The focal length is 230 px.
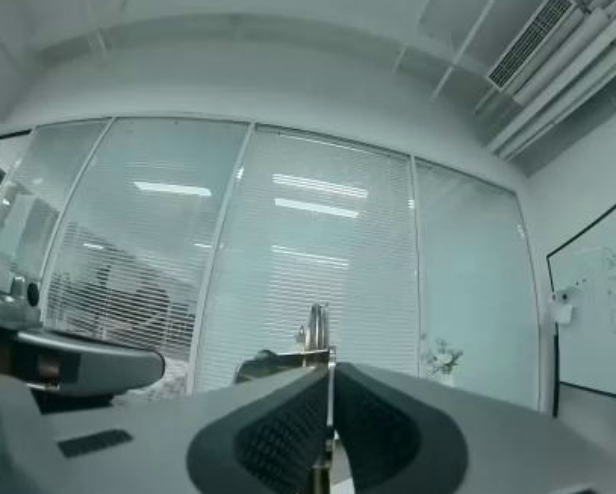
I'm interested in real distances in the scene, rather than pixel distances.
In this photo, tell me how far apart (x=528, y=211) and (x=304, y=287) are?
2017mm

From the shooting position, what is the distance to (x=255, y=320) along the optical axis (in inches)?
40.29

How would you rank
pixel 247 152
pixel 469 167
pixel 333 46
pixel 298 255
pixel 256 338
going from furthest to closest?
pixel 333 46 > pixel 469 167 > pixel 247 152 > pixel 298 255 > pixel 256 338

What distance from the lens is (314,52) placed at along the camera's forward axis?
5.561 feet

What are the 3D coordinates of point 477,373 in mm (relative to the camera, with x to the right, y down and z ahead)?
(963, 741, 1009)

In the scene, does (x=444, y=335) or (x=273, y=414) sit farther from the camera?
(x=444, y=335)

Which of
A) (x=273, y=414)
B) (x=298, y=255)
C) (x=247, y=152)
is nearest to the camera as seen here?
(x=273, y=414)

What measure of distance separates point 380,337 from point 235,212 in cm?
97.0

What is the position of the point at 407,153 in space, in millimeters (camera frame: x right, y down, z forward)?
(674, -645, 1410)

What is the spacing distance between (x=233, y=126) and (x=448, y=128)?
1.702 m

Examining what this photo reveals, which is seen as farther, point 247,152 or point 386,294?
point 247,152

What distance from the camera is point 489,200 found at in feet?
4.706

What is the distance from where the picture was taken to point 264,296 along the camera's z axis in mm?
1062

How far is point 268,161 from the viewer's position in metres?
1.302

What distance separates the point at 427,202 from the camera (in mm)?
1338

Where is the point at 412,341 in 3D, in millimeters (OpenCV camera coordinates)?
(526, 487, 1042)

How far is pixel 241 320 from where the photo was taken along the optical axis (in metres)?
1.018

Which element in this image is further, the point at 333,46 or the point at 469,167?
the point at 333,46

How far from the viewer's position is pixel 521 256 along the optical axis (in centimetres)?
130.5

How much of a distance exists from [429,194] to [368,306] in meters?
0.860

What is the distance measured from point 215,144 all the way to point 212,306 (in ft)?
3.061

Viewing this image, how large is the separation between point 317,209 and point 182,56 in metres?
1.855

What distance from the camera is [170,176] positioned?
3.905 feet
